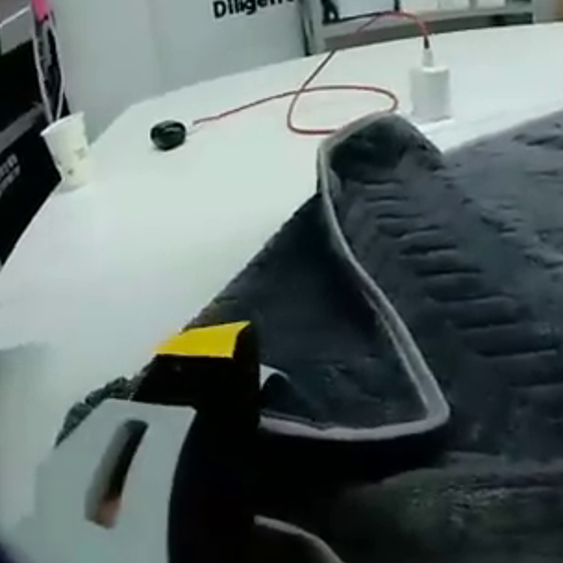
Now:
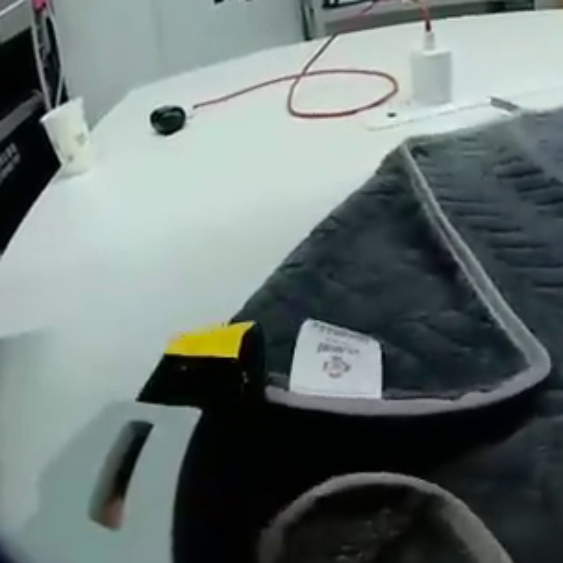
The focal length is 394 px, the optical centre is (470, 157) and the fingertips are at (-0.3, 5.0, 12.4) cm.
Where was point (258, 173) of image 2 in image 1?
[258, 191]
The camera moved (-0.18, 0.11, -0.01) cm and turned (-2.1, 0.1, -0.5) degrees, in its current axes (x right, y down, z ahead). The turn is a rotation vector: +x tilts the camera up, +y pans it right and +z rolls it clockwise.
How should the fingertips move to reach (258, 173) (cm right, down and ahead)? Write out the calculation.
Match in image 1: (258, 191)
Lens distortion: too large to triangulate
Estimated depth ≈ 30.0 cm
Right of the camera ≈ -18.0 cm
Down from the camera ≈ 1.3 cm
From the fingertips = (right, down, depth) − fingertips = (-18.0, 1.3, 30.0) − (-0.3, 5.0, 12.4) = (-17.7, -3.7, 17.6) cm
Would closing now pinch that exact spot? no
